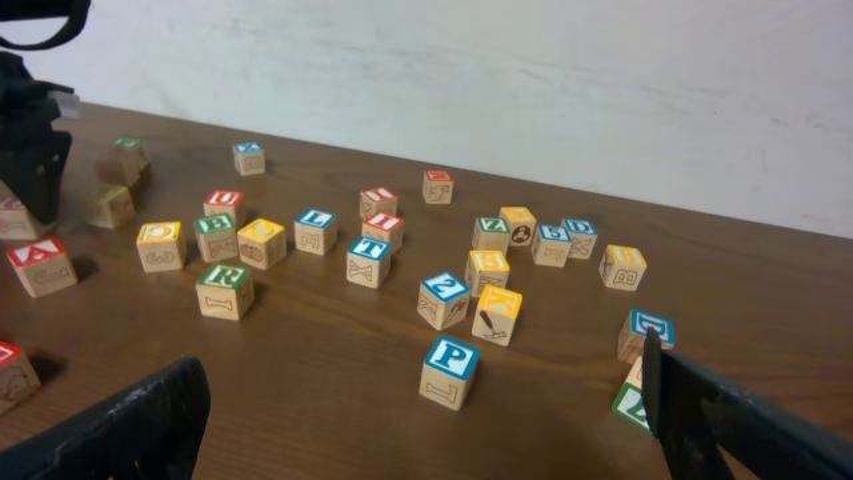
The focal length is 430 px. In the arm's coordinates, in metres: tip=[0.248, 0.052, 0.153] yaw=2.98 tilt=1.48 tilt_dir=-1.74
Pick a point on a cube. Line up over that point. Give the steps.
Cube: at (448, 371)
Where the gripper would land: below the image
Offset right in the image ≈ 0.025 m
Offset up in the image ≈ 0.128 m
Image right, in the arm's axes = (cos(yaw), sin(yaw)) = (cos(2.98), sin(2.98)) = (-0.987, 0.161)
Image up, in the arm's axes = (-sin(yaw), cos(yaw)) = (-0.161, -0.987)
Move = offset right × image right + offset up × image up = 0.025 × (-0.987, 0.161) + 0.128 × (-0.161, -0.987) = (-0.045, -0.122) m
New position = tip + move = (0.248, 0.052) + (-0.045, -0.122) = (0.203, -0.070) m
Length of the move = √((-0.045)² + (-0.122)²) = 0.130 m
Lined up before moving (within 0.02 m)? 0.130 ≥ 0.02, so no
